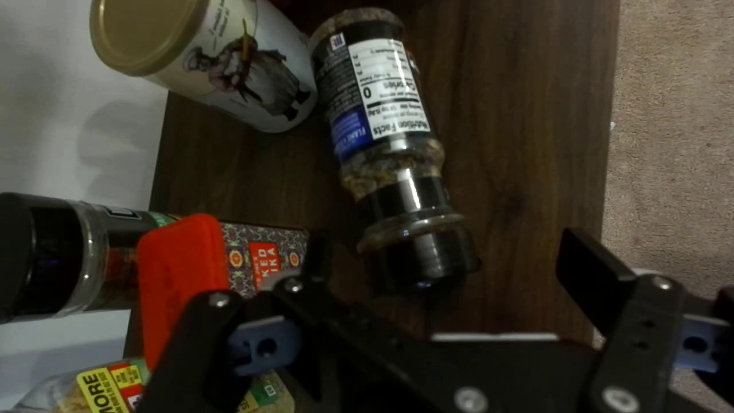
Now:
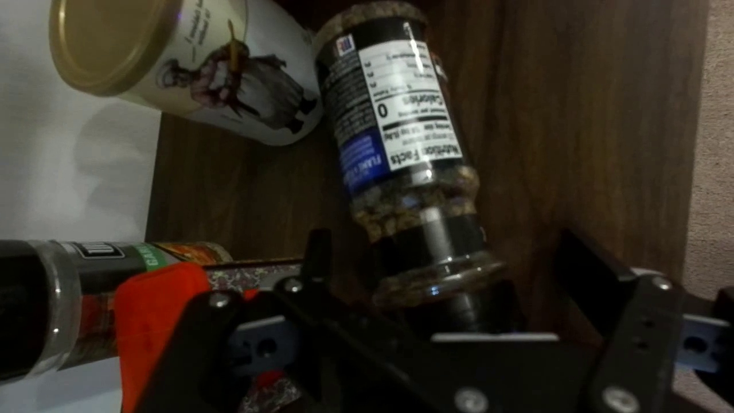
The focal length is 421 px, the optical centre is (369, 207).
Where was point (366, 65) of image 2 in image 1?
[354, 57]
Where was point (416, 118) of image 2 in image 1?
[393, 99]
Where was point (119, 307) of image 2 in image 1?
[141, 253]
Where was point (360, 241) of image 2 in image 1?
[345, 212]
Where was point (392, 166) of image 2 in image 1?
[374, 136]
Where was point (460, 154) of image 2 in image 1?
[428, 128]
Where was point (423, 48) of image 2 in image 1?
[400, 46]
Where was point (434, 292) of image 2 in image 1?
[406, 234]
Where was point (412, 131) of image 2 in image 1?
[390, 108]
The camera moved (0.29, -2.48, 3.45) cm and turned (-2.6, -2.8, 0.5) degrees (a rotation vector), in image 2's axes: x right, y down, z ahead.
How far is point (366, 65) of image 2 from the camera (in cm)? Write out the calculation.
In image 1: (354, 57)
Lens distortion: small
Corrected for the turn = (354, 57) rotated by (2.6, 2.8, -0.5) degrees = (373, 35)
Parallax in y = 35 - 65 = -30 px
Pixels from centre = 35 - 207 = -172 px
Depth = (focal length × move down - pixels from centre × move ahead) / parallax = (421 × (-2.48) - (-172) × 3.45) / (-30) = (-1044.08 - (-593.4)) / (-30) = -450.68 / (-30) = 15.0 cm
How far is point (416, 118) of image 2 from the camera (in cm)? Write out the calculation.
In image 1: (393, 99)
Lens distortion: small
Corrected for the turn = (393, 99) rotated by (2.6, 2.8, -0.5) degrees = (413, 78)
Parallax in y = 78 - 118 = -40 px
Pixels from centre = 78 - 207 = -129 px
Depth = (focal length × move down - pixels from centre × move ahead) / parallax = (421 × (-2.48) - (-129) × 3.45) / (-40) = (-1044.08 - (-445.05)) / (-40) = -599.03 / (-40) = 15.0 cm
